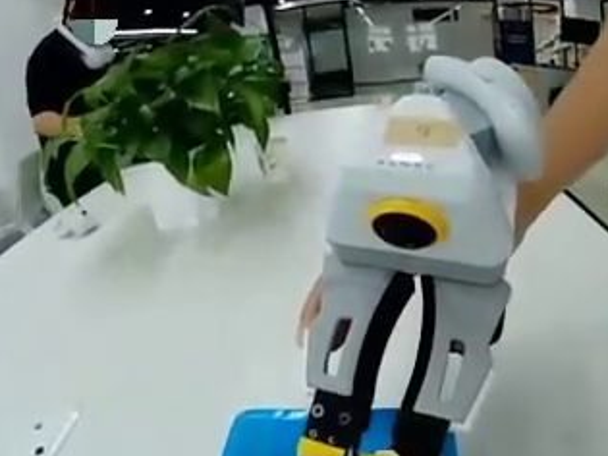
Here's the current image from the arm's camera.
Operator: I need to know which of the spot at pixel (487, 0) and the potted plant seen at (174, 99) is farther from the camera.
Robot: The spot at pixel (487, 0) is the more distant one.
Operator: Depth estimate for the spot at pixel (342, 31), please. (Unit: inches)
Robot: It's about 210.1in away.
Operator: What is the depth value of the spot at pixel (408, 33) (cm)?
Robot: It's about 519.5cm away.
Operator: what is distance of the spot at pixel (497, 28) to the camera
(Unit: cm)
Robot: The camera is 491.6cm from the spot at pixel (497, 28).
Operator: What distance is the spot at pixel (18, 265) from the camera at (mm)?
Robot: I'd estimate 699mm.
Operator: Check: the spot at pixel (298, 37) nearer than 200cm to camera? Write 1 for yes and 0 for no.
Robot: 0
